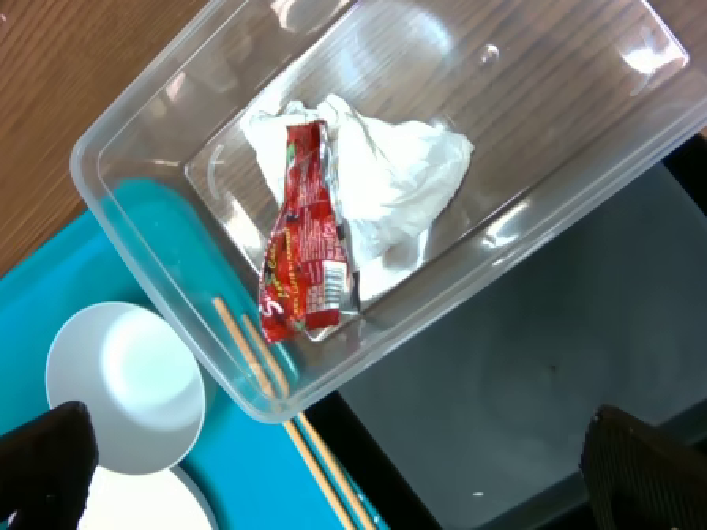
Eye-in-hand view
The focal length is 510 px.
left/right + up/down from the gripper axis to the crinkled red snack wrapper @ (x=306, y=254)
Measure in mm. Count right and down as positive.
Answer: [-20, 67]
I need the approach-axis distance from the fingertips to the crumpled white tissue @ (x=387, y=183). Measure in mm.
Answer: 227
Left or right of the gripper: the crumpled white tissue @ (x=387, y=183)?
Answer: right
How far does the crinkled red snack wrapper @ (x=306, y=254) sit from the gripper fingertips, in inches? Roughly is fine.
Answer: 9
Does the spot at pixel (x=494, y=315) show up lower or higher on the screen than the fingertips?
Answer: higher
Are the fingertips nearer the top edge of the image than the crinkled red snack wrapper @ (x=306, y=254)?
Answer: no
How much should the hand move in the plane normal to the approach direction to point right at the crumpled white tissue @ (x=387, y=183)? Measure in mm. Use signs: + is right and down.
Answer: [29, 25]
